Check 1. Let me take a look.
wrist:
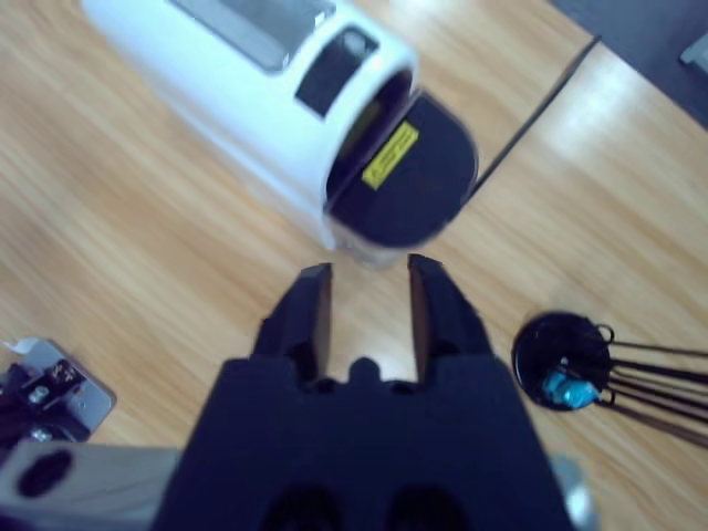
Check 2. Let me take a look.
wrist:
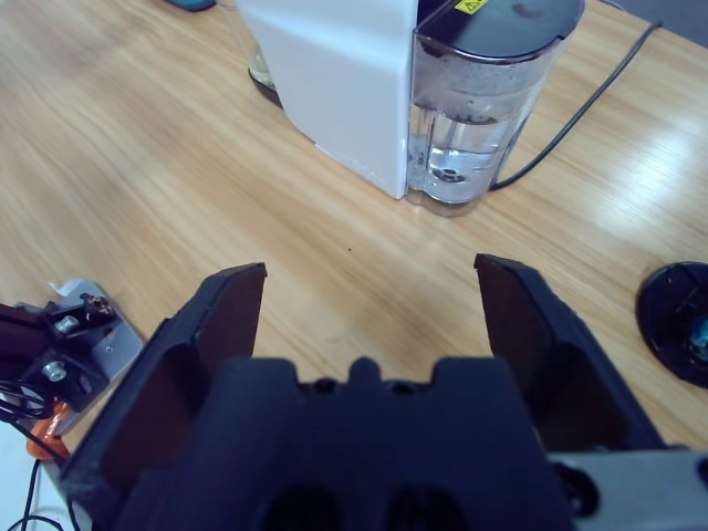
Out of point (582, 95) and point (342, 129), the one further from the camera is point (582, 95).
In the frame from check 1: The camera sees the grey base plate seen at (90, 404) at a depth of 34.7cm.
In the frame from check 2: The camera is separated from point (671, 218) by 31.0cm.
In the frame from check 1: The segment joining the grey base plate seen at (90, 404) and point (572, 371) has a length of 51.0cm.
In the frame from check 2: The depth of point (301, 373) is 28.9cm.
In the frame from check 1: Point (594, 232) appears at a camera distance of 38.7cm.
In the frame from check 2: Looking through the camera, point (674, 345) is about 26.3cm away.
